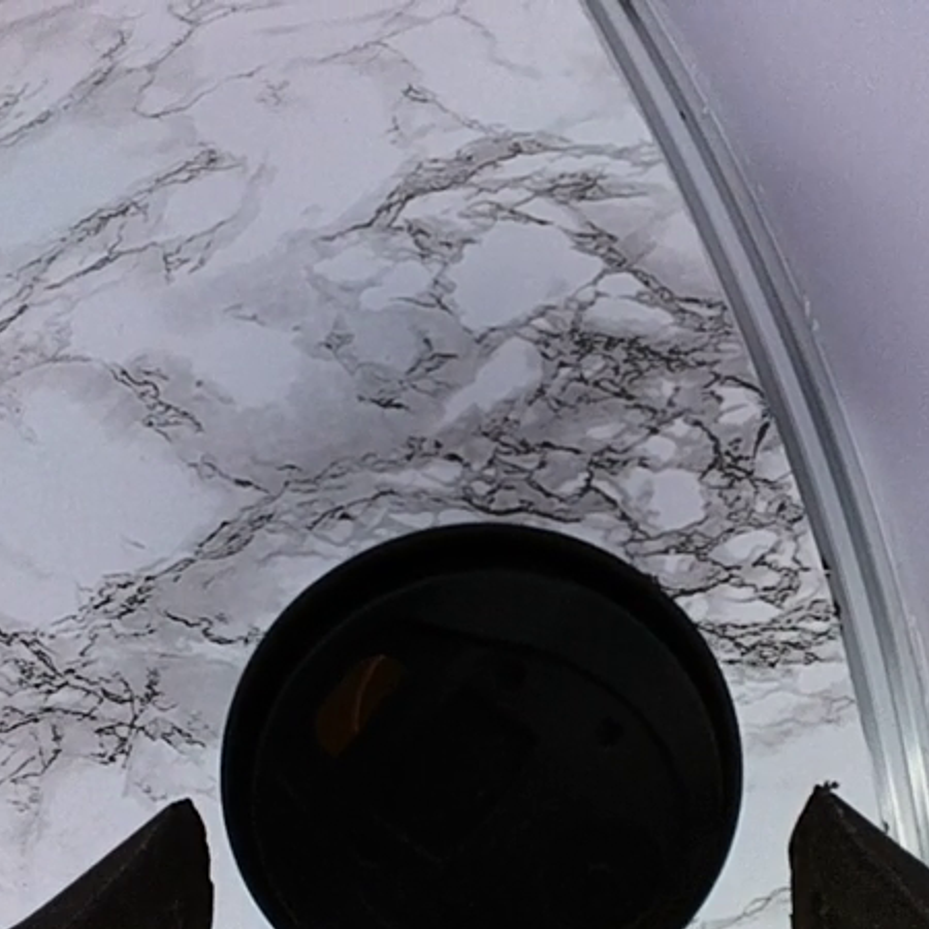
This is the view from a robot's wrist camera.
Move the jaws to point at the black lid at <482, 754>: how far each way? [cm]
0.3 cm left and 0.9 cm up
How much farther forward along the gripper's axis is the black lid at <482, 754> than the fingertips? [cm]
approx. 1.2 cm
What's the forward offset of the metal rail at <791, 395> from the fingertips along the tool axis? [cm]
approx. 19.5 cm
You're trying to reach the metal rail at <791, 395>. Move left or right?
right
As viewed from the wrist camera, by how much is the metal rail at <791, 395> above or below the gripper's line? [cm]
0.5 cm up
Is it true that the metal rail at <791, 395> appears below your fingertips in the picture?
no
